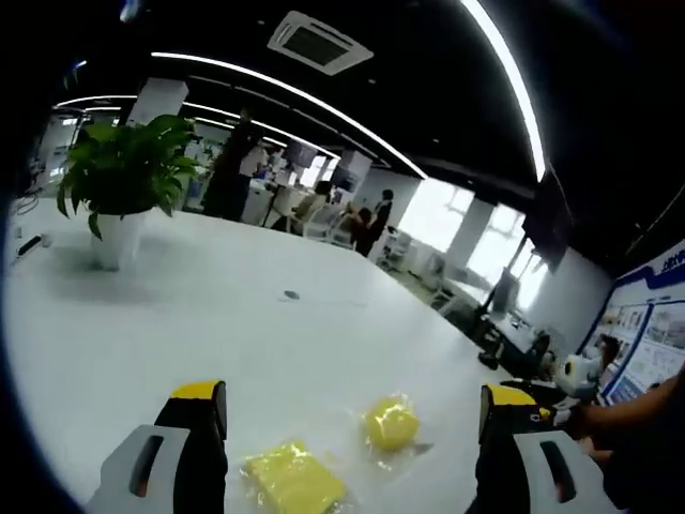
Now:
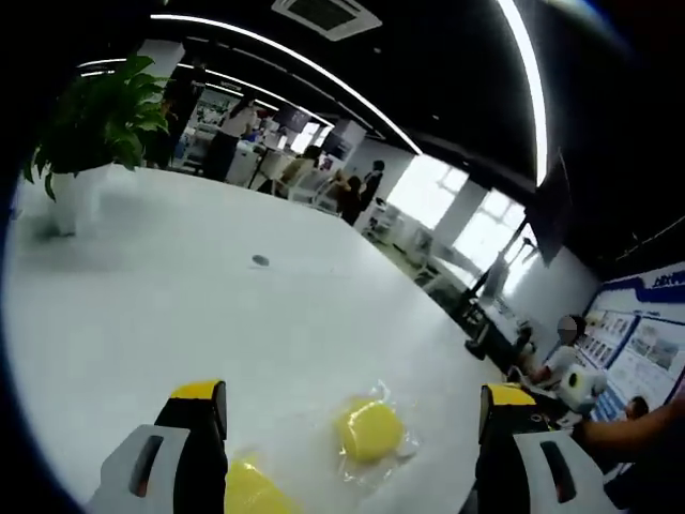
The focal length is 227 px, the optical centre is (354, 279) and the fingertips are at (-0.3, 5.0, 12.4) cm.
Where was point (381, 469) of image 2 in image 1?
[403, 456]
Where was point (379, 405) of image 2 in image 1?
[401, 403]
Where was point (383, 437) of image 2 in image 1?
[405, 428]
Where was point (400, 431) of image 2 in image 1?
[418, 423]
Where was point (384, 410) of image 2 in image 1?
[405, 407]
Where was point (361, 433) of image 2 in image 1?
[387, 425]
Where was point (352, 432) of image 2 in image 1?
[380, 424]
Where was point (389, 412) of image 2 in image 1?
[409, 409]
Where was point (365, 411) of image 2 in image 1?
[390, 408]
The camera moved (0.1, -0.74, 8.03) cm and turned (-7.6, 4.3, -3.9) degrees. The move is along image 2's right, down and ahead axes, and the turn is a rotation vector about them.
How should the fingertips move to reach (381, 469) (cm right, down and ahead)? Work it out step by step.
Match in image 1: (403, 456)
Lens distortion: too large to triangulate
Depth by eye ≈ 20.9 cm
Right of the camera ≈ 3.4 cm
Down from the camera ≈ 23.8 cm
From the fingertips = (right, down, depth) − fingertips = (3.4, 23.8, 20.9) − (-0.3, 5.0, 12.4) = (3.7, 18.8, 8.5) cm
Between the fingers? no
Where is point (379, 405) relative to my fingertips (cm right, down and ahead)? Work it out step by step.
Match in image 1: (401, 403)
Lens distortion: too large to triangulate
Depth by eye ≈ 25.6 cm
Right of the camera ≈ 3.2 cm
Down from the camera ≈ 16.0 cm
From the fingertips = (right, down, depth) − fingertips = (3.2, 16.0, 25.6) − (-0.3, 5.0, 12.4) = (3.5, 11.0, 13.2) cm
Between the fingers? no
